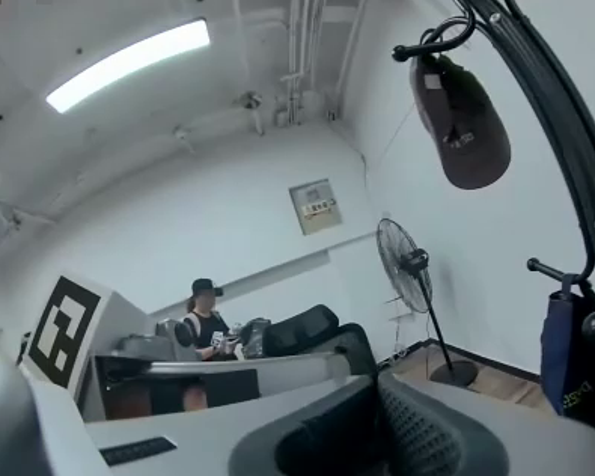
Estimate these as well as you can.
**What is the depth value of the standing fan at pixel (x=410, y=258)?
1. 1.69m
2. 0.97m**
1. 1.69m

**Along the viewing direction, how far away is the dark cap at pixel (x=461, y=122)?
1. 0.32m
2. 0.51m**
1. 0.32m

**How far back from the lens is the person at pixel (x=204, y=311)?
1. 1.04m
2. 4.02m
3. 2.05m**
3. 2.05m

